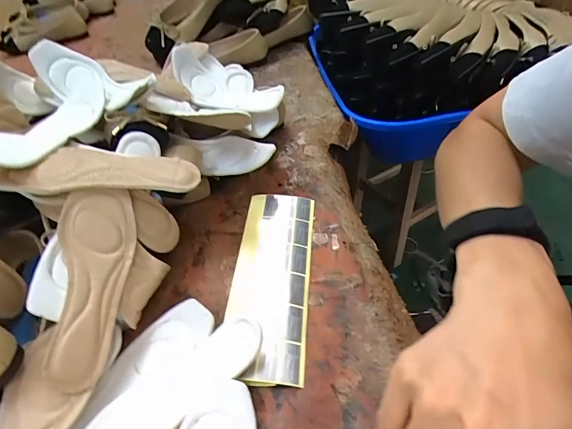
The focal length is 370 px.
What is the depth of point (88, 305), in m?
0.36
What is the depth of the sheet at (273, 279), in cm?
43.5
